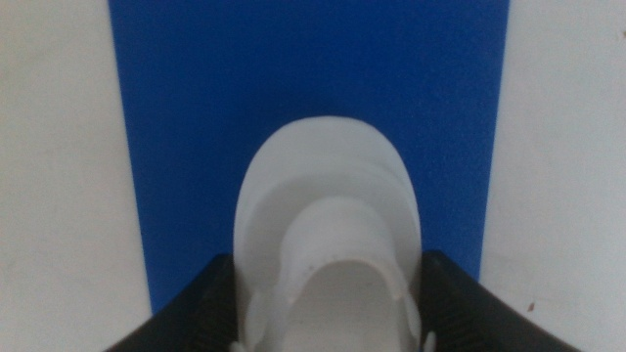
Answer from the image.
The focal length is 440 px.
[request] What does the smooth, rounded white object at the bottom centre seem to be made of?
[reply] Probably plastic
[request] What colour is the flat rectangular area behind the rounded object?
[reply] The flat rectangular area is blue.
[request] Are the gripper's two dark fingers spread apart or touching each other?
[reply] They are spread apart, with an object between them.
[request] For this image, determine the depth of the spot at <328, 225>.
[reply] 96 mm.
